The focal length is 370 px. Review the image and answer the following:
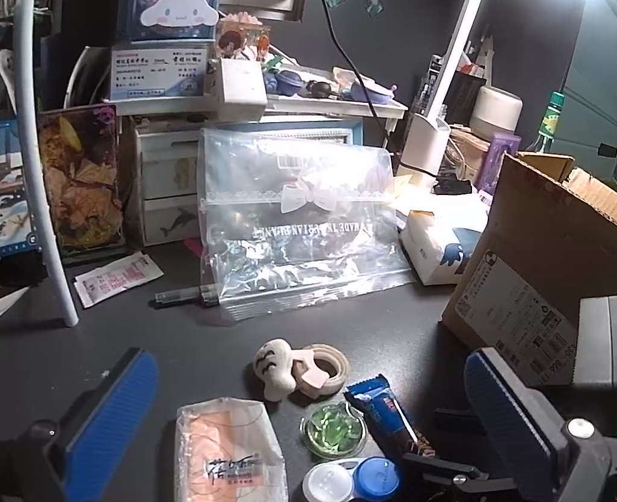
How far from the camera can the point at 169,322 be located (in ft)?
0.962

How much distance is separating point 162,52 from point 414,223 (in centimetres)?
32.4

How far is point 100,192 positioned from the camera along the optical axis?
310 millimetres

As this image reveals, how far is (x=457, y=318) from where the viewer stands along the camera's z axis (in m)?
0.325

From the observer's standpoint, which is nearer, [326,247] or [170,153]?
[170,153]

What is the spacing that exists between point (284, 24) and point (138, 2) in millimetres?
270

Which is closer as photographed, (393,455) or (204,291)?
(393,455)

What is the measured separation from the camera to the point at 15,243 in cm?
21.7

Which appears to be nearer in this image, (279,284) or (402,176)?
(279,284)

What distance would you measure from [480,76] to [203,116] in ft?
1.833

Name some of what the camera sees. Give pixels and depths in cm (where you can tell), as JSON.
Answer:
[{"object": "bar", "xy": [389, 417], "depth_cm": 23.6}, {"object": "cream tape dispenser", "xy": [302, 369], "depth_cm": 26.4}, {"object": "white rack post", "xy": [30, 136], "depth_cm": 17.4}, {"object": "green jelly cup", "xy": [335, 432], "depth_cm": 23.2}, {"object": "pink packet", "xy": [230, 480], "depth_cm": 18.6}, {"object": "clear zip bag", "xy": [302, 227]}]

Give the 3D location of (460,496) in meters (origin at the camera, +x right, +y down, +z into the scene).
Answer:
(0.083, 0.135, 0.157)

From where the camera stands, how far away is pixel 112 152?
296mm

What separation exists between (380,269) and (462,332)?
0.371 feet

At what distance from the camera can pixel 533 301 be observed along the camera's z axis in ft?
0.818

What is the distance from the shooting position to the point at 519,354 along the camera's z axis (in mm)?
266

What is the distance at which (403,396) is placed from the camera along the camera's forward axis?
270mm

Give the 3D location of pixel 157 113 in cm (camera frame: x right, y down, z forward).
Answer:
(-14.1, -12.7, 30.6)
